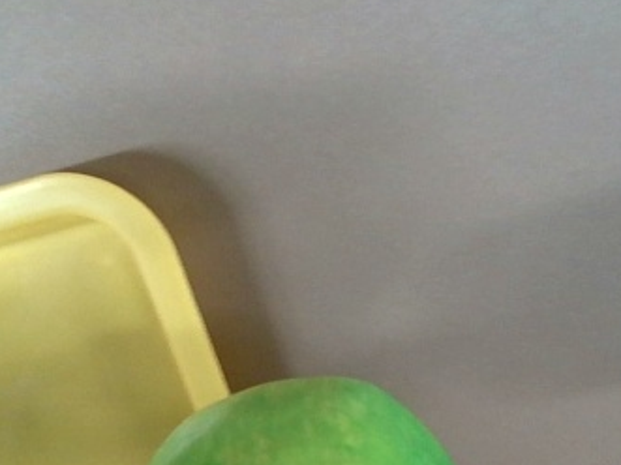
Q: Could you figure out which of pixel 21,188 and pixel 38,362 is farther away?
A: Pixel 38,362
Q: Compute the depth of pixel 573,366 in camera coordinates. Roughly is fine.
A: 28 cm
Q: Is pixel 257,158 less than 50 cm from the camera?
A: Yes
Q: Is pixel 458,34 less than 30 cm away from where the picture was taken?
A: Yes
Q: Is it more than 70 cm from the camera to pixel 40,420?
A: No
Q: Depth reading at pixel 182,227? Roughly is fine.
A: 28 cm
